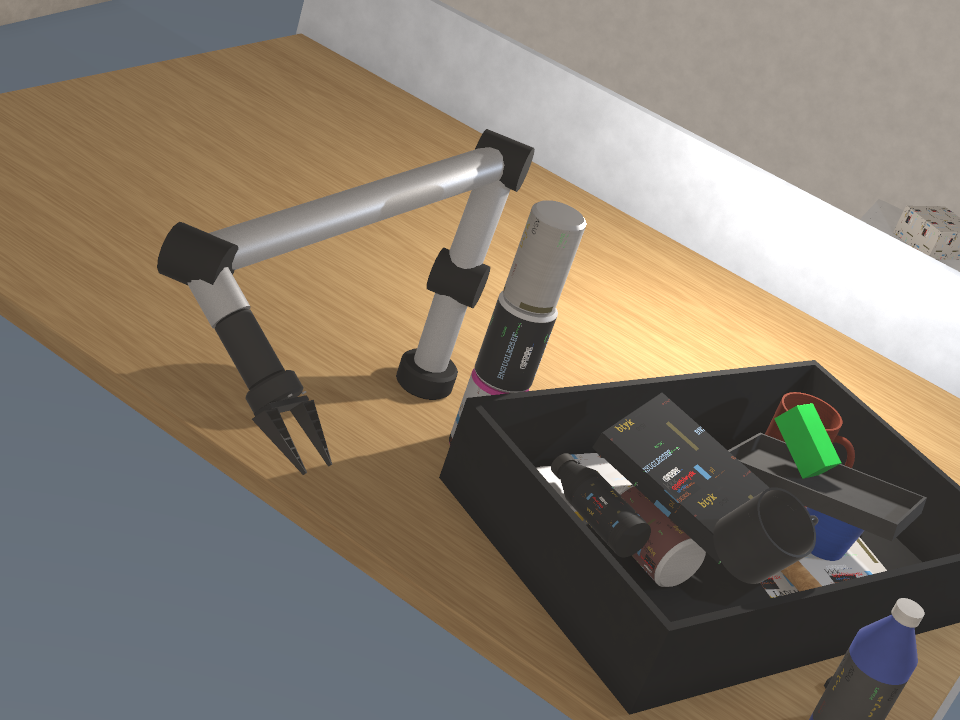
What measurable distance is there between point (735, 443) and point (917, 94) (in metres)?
3.20

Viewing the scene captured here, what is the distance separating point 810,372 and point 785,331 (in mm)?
344

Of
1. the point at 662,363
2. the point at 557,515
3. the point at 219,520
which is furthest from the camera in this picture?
the point at 219,520

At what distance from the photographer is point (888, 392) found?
239.2 cm

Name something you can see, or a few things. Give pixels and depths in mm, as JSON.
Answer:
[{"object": "mug", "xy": [754, 544], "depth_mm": 1673}]

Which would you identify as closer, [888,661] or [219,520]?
[888,661]

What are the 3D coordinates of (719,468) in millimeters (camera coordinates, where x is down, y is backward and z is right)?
(130, -1825, 287)

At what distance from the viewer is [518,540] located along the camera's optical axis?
1727mm

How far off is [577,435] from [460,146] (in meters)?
0.93

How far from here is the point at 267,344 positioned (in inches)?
61.28

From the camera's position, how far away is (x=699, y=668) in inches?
63.57

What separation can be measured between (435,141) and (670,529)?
1.14m

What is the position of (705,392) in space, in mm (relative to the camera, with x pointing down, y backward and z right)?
(43, -2024, 299)

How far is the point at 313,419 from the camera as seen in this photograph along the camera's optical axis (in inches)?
63.13

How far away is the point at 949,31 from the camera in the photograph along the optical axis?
485.7 cm

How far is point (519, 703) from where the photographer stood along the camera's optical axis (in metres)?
2.94

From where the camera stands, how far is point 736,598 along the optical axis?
5.950ft
